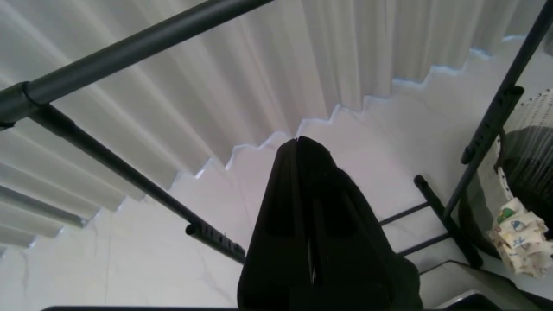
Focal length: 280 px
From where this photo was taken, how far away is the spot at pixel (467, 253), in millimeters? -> 1041mm.
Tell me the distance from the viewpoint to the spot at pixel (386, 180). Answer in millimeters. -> 1295mm.
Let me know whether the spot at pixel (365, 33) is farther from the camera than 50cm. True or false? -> True.
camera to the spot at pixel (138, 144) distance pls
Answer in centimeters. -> 133.8cm.
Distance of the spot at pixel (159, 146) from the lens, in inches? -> 53.4in.
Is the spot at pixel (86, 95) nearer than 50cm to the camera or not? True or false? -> False.
